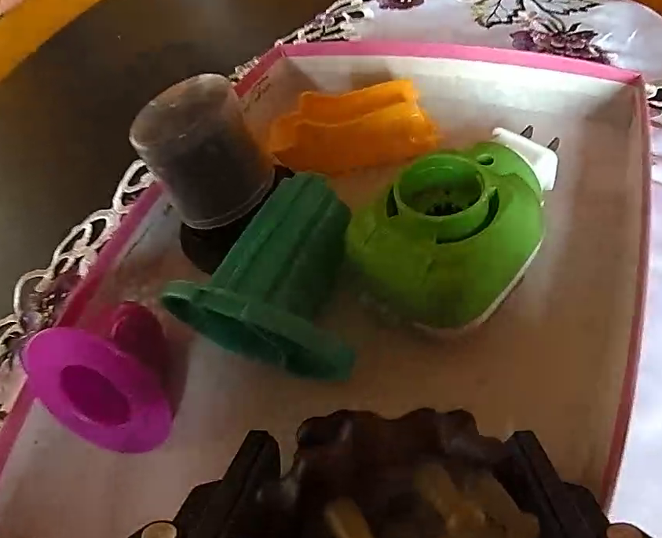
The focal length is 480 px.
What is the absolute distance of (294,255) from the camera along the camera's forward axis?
0.15 m

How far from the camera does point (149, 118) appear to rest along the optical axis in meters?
0.17

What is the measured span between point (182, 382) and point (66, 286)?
11.3 cm

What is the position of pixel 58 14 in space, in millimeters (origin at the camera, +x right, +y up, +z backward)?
(-1037, 957, -1410)

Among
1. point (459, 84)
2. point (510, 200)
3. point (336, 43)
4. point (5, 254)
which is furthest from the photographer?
point (5, 254)

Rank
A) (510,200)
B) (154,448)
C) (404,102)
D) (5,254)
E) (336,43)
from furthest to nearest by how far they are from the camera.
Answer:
(5,254)
(336,43)
(404,102)
(154,448)
(510,200)

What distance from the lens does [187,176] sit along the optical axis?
0.553 ft

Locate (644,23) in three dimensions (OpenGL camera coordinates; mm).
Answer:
(200, 171, -242)

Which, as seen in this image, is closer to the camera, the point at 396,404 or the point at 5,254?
the point at 396,404

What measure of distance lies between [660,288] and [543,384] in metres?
0.06

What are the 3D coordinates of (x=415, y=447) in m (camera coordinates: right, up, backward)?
(0.016, -0.035, -0.090)

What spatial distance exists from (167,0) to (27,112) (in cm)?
22.5

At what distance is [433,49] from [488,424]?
0.569 feet

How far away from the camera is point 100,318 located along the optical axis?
167 mm

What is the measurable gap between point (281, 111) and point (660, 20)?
26.6 centimetres

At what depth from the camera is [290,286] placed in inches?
5.91

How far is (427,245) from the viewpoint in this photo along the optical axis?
131 millimetres

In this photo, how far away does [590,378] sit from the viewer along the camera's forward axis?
12.9 cm

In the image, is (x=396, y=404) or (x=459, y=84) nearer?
(x=396, y=404)

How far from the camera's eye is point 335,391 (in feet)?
0.50

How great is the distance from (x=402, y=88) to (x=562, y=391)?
0.450 ft

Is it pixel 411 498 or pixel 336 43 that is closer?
pixel 411 498

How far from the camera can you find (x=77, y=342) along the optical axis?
13.5 cm
